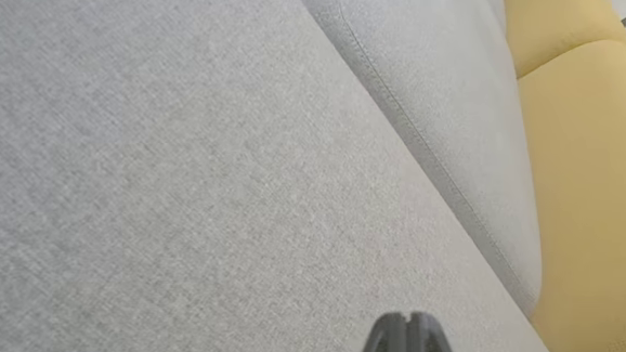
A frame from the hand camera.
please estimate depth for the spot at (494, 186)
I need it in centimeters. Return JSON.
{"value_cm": 72.5}
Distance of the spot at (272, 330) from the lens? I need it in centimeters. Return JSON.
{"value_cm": 22.1}
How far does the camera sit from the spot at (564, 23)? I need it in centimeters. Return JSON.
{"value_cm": 171.2}
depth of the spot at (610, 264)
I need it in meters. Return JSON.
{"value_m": 0.793}
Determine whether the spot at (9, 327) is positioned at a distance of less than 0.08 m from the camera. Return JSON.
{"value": false}
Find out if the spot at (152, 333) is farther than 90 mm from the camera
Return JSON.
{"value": true}
